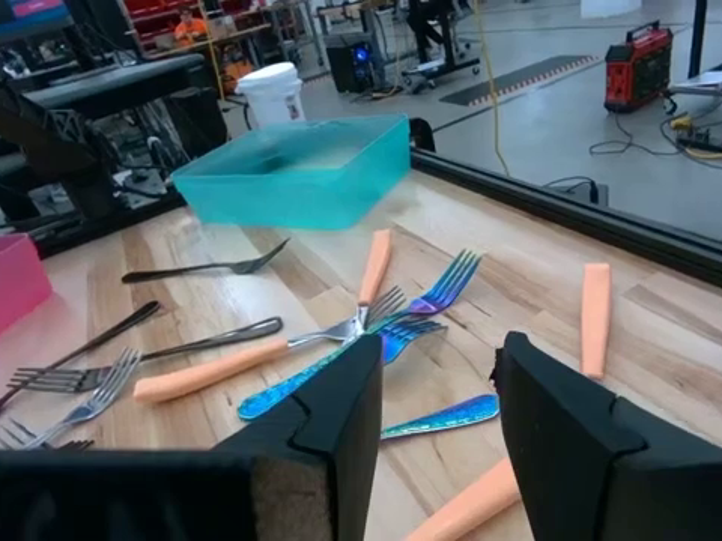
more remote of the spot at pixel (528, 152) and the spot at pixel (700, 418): The spot at pixel (528, 152).
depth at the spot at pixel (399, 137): 58.4 cm.
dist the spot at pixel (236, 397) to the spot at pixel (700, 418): 27.7 cm.
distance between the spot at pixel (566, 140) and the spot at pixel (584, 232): 300.8 cm.
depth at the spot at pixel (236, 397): 33.7 cm.
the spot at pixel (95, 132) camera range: 65.1 cm.
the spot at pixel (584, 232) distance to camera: 40.5 cm.
